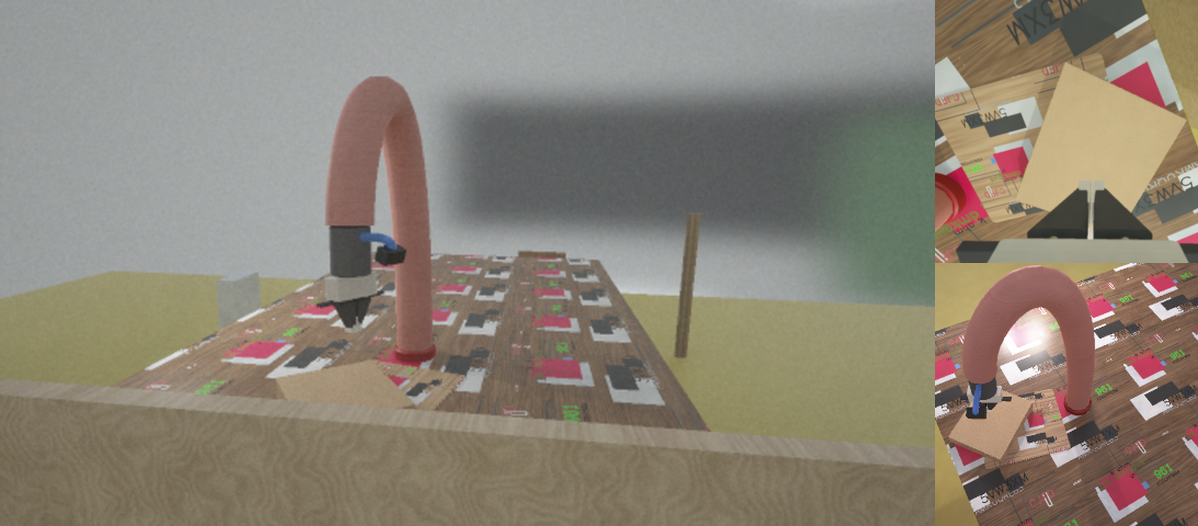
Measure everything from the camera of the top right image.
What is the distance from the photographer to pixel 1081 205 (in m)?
0.104

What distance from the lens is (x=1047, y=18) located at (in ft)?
0.791

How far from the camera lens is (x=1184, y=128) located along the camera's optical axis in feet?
0.816

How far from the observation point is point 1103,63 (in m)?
0.241

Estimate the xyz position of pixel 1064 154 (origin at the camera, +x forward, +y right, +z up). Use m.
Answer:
(0.245, 0.000, -0.032)

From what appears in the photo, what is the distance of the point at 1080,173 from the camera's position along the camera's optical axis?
0.250 m

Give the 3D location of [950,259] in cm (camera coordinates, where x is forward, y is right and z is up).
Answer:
(37.5, -22.5, -25.5)

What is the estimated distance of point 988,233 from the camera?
347 mm

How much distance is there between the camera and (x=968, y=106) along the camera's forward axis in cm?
28.4

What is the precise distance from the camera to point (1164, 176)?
0.273 meters

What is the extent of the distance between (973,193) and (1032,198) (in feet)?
0.397

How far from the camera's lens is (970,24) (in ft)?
0.843

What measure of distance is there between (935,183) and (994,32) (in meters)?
0.241

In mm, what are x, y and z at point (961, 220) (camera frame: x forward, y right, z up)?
(345, -185, -162)
